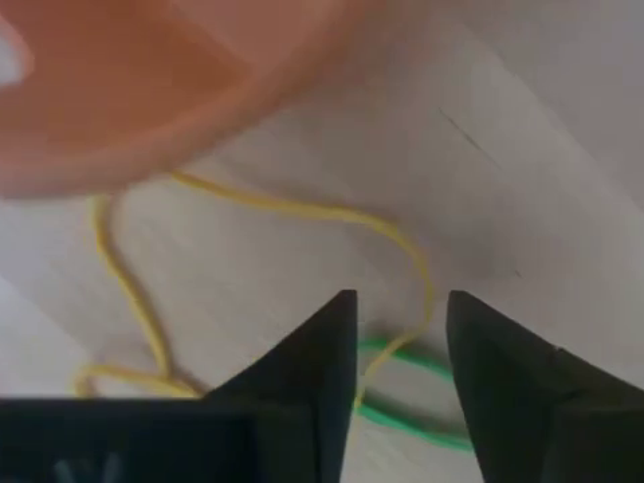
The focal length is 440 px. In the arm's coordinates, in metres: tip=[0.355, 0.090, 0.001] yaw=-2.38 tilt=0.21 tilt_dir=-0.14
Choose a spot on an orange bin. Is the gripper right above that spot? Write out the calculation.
Orange bin: at (154, 74)
Going straight down, the gripper lands at: (407, 300)
Error right in the image ≈ -0.061 m
Error up in the image ≈ 0.058 m
Image right, in the arm's axes = (cos(yaw), sin(yaw)) = (cos(-2.38), sin(-2.38)) = (-0.724, -0.690)
Image up, in the arm's axes = (-sin(yaw), cos(yaw)) = (0.690, -0.724)
Move = error right × image right + error up × image up = -0.061 × (-0.724, -0.690) + 0.058 × (0.690, -0.724) = (0.084, 0.000) m
New position = tip + move = (0.355, 0.090) + (0.084, 0.000) = (0.439, 0.090) m
Distance to move = √(0.084² + 0.000²) = 0.084 m
Lined up (within 0.02 m)? 0.084 ≥ 0.02, so no
